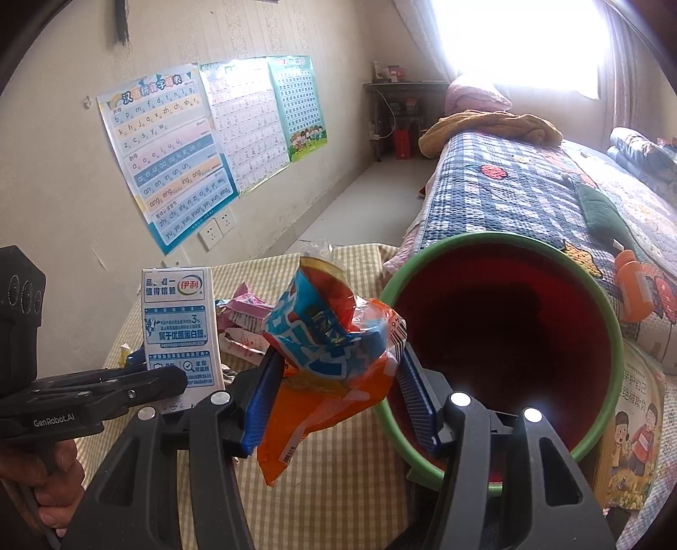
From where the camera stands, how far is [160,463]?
4.8 cm

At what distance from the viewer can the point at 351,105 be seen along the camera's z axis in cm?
159.5

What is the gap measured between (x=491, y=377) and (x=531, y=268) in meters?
0.145

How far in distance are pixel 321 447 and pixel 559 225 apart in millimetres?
553

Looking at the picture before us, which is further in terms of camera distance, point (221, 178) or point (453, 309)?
point (221, 178)

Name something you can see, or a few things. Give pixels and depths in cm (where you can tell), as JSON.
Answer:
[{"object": "blue checked quilt", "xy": [507, 185], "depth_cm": 49.6}, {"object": "picture book", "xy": [629, 432]}]

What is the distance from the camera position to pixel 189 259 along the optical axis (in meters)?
0.819

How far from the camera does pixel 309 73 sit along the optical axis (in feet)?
3.592

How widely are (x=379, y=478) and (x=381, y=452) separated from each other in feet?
0.093

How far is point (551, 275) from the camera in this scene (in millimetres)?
212

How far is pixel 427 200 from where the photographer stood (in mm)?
495

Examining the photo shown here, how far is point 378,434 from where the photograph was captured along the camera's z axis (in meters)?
0.230

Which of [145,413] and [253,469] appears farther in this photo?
[253,469]

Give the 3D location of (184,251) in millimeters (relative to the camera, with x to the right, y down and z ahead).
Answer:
(-539, -121, 789)

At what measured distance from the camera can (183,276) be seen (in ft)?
0.478

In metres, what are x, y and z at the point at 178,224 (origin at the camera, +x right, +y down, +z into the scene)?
(-0.542, -0.207, 0.743)

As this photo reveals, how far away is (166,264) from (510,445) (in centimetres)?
93.2

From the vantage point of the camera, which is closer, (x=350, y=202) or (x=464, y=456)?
(x=464, y=456)
